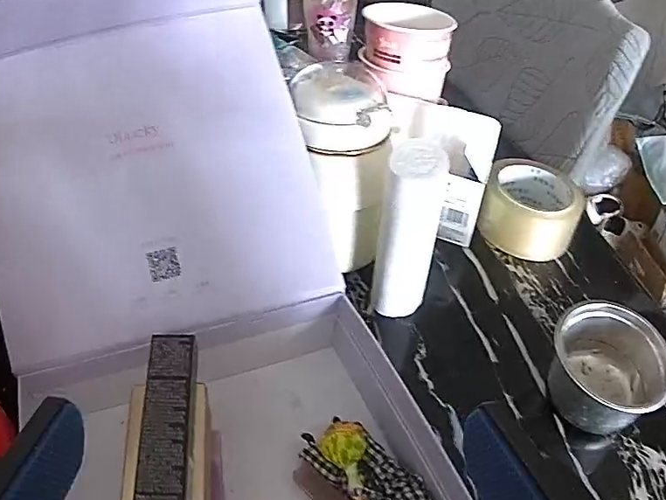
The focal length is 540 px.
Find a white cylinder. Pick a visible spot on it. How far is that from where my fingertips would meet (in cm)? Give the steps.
Where the fingertips would meet: pixel (267, 396), depth ≈ 13.1 cm
White cylinder: pixel (419, 167), depth ≈ 34.3 cm
Ahead = object depth - fingertip depth = 34.3 - 13.1 = 21.2 cm
Right of the fingertips ≈ 10.0 cm
Down from the fingertips ≈ -9.4 cm
Distance = √(ahead² + right² + down²) = √(21.2² + 10.0² + (-9.4)²) = 25.3 cm
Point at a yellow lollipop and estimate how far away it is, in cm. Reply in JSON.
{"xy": [346, 439], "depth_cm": 29.5}
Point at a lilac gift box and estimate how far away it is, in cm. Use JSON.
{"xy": [142, 167], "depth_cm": 34.2}
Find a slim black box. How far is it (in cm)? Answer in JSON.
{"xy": [171, 376], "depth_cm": 28.6}
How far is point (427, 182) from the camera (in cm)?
33.6
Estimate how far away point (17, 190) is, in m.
0.32
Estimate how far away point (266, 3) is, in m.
0.91
